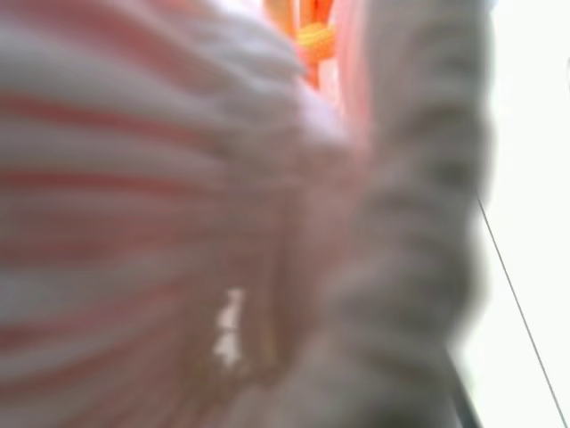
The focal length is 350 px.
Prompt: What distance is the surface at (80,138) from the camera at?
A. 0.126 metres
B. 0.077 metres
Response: B

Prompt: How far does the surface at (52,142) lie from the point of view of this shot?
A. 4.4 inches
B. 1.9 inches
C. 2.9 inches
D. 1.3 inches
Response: C

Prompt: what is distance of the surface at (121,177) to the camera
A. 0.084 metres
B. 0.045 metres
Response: A

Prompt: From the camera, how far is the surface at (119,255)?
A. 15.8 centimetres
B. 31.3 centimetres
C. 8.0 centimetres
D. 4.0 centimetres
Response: C

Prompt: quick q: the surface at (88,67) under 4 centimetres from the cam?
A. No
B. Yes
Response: A

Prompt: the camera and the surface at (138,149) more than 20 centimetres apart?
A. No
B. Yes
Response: A

